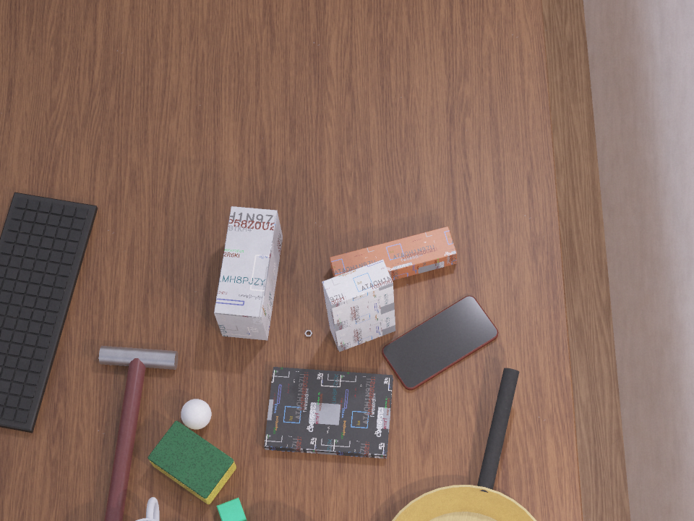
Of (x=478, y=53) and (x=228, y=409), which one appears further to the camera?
(x=478, y=53)

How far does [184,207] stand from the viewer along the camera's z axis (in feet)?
7.486

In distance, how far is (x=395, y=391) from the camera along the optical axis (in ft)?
7.059

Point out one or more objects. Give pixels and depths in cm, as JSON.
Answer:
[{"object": "book", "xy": [329, 412], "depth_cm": 212.6}, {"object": "box", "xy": [360, 305], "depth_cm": 204.5}]

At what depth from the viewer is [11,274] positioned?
2.234 m

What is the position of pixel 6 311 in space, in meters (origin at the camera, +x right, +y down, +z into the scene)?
(-0.498, 0.075, 2.214)

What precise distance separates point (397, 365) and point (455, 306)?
0.404ft

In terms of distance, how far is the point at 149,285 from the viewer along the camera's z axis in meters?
2.234

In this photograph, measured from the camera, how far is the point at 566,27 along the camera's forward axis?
10.891ft

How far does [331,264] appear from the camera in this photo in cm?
219.6

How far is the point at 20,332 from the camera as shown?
2.197 m

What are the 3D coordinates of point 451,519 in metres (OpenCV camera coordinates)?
(0.143, 0.355, 2.071)

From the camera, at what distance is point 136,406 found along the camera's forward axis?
7.019 feet

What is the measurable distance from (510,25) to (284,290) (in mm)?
564

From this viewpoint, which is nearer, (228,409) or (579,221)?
(228,409)

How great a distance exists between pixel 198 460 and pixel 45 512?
22.9 cm

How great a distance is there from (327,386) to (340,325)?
0.350 ft

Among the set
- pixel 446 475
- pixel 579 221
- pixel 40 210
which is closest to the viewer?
pixel 446 475
